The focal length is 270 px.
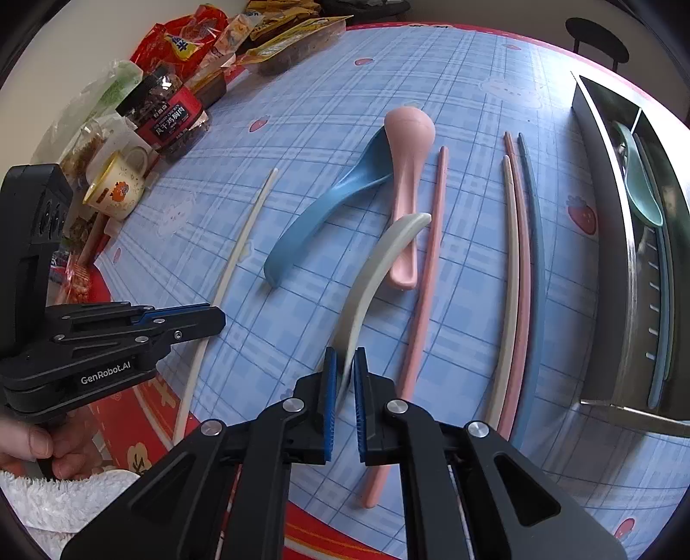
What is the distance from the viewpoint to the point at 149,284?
22.0 centimetres

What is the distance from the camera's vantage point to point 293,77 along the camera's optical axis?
0.29 meters

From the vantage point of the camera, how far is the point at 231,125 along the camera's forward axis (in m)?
0.28

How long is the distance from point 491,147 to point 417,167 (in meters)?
0.07

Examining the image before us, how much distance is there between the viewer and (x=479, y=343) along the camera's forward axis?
11.7 cm

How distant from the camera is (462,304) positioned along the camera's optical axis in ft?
0.42

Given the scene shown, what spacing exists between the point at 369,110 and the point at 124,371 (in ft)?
0.84

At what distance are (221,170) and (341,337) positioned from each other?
23.1 centimetres

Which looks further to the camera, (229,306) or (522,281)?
(229,306)

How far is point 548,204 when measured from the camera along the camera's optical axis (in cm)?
12.6

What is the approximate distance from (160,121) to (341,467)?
419 millimetres

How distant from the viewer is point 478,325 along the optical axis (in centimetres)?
12.1

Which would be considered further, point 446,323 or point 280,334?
point 280,334

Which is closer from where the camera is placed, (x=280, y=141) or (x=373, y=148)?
(x=373, y=148)

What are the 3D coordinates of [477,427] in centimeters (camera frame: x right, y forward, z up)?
(3.9, 6.2, -4.1)

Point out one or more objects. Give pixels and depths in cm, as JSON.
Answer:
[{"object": "white spoon", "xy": [380, 267], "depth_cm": 11.7}, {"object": "pink spoon", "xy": [405, 172], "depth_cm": 14.8}]

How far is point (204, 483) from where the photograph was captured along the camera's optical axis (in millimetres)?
42

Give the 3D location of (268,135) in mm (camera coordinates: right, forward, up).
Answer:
(-77, 236, 157)
